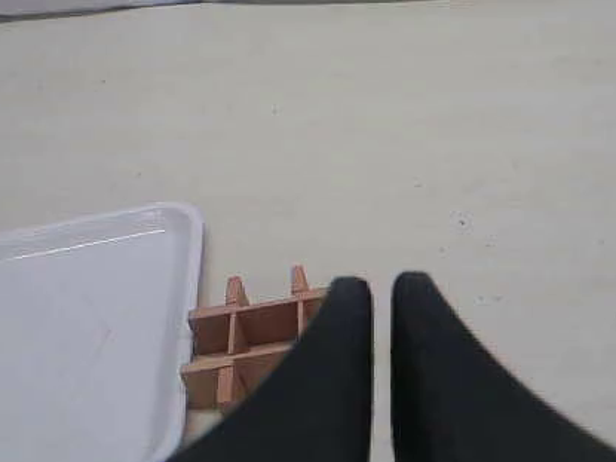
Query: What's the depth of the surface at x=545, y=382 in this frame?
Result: I'd say 31.7 centimetres.
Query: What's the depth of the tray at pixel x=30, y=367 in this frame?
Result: I'd say 38.0 centimetres.
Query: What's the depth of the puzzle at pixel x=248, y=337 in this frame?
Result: I'd say 36.8 centimetres.
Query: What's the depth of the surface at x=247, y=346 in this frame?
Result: I'd say 36.5 centimetres.
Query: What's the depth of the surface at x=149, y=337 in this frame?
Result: I'd say 38.0 centimetres.
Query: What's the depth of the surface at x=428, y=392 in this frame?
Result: I'd say 8.1 centimetres.
